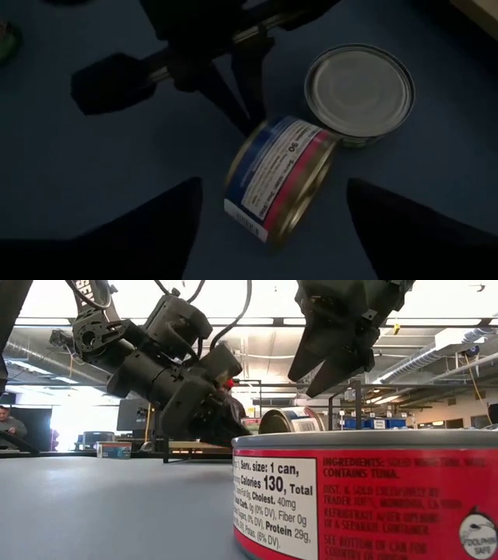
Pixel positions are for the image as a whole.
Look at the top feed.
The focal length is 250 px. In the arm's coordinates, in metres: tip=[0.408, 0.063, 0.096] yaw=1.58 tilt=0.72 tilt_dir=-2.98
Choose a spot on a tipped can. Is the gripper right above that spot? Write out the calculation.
Tipped can: pixel (277, 179)
Going straight down, the gripper lands at: (277, 194)
Offset right in the image ≈ 0.001 m
Offset up in the image ≈ 0.008 m
Image right, in the arm's axes = (cos(yaw), sin(yaw)) = (cos(1.58), sin(1.58)) = (-0.009, 1.000)
Image up, in the arm's axes = (-sin(yaw), cos(yaw)) = (-1.000, -0.009)
Move = offset right × image right + offset up × image up = 0.001 × (-0.009, 1.000) + 0.008 × (-1.000, -0.009) = (-0.008, 0.001) m
New position = tip + move = (0.408, 0.063) + (-0.008, 0.001) = (0.400, 0.064) m
Length of the move = √((-0.008)² + 0.001²) = 0.008 m
Lined up (within 0.02 m)? 0.008 < 0.02, so yes
